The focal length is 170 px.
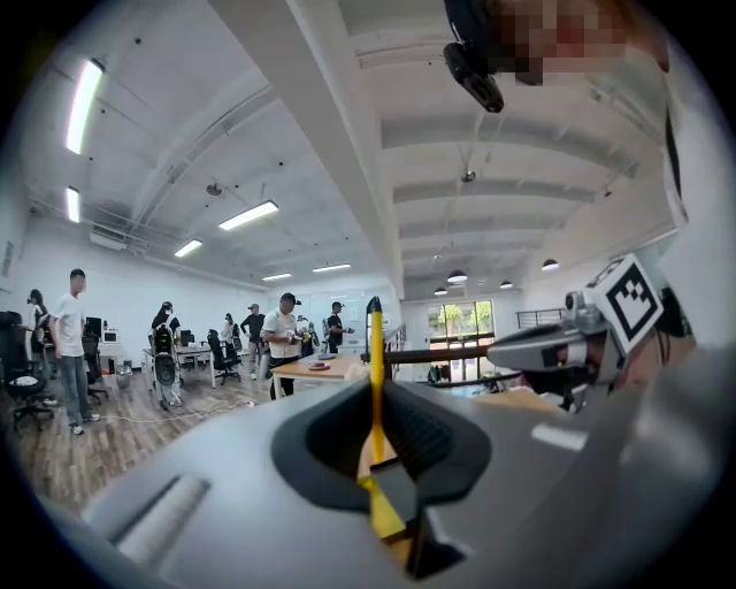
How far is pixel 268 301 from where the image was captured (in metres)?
5.832

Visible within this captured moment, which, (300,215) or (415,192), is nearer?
(415,192)

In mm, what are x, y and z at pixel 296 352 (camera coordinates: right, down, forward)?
(-1009, 805, 2141)

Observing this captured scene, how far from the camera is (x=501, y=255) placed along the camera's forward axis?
5653 millimetres

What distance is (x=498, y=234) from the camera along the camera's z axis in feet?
15.048

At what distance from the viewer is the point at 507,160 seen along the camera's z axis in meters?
2.158

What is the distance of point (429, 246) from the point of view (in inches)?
208.85

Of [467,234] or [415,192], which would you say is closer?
[415,192]

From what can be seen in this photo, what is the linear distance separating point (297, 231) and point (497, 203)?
16.847ft

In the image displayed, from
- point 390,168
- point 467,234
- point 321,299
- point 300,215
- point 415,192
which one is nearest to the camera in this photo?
point 390,168

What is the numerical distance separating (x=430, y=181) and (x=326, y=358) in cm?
359.4

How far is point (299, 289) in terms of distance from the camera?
5.862 meters

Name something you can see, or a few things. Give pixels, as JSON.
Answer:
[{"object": "thin yellow black-tipped stick", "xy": [375, 357]}]

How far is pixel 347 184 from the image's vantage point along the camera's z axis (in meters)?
1.095

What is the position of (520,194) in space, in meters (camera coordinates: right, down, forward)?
(3.201, -2.106, 2.743)

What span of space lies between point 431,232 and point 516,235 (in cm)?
309.7

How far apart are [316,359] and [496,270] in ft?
23.864

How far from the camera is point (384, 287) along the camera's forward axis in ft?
18.694
